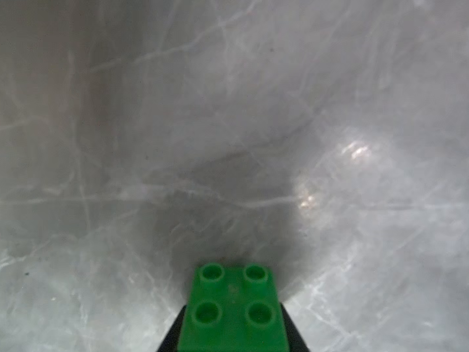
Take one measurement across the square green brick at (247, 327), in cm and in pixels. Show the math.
Physical span ~ 3.2 cm
Edges: (181, 327), (284, 327)
Apparent span = 284 - 181 = 103 px
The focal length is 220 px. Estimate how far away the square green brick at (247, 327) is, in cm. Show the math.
Depth = focal length * physical span / apparent span = 220 * 3.2 / 103 = 6.8 cm
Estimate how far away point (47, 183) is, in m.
0.079
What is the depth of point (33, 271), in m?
0.094
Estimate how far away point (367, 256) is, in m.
0.088
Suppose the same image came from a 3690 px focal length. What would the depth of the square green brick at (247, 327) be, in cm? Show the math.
Depth = focal length * physical span / apparent span = 3690 * 3.2 / 103 = 114.6 cm
